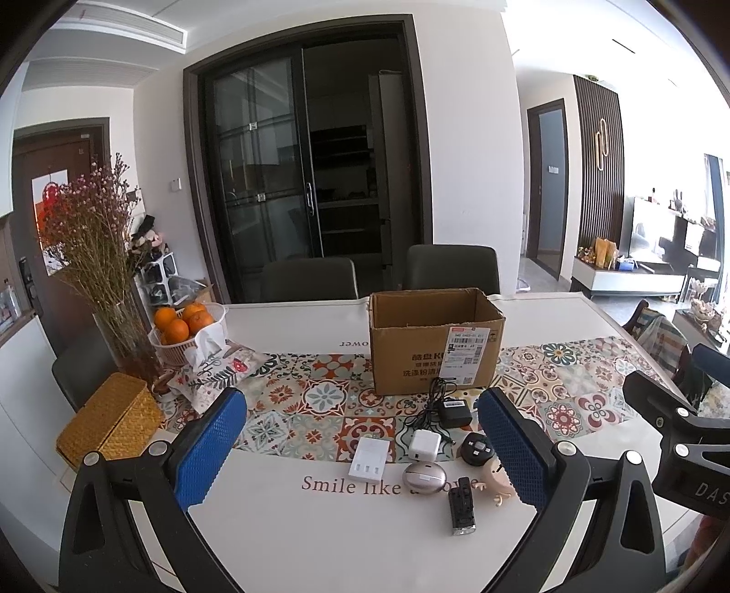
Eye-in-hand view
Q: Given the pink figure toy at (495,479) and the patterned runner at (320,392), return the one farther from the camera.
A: That would be the patterned runner.
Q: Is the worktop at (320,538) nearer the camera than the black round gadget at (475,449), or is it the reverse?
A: Going with the worktop.
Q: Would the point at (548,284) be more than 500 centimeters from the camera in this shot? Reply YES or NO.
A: NO
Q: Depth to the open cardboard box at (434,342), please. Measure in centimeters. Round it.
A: Estimated at 46 centimeters.
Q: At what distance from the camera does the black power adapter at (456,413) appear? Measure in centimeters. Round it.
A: Estimated at 43 centimeters.
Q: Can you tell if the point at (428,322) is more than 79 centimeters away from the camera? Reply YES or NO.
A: NO
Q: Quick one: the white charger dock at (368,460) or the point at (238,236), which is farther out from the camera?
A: The point at (238,236).
